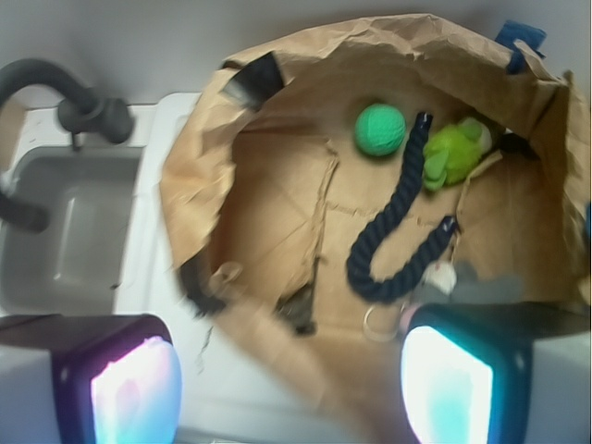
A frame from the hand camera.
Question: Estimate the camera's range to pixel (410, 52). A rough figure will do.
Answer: 0.19m.

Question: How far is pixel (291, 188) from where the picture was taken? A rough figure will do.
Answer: 0.26m.

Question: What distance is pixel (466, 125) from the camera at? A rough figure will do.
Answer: 0.23m.

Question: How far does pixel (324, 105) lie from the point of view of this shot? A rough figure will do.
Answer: 0.26m.

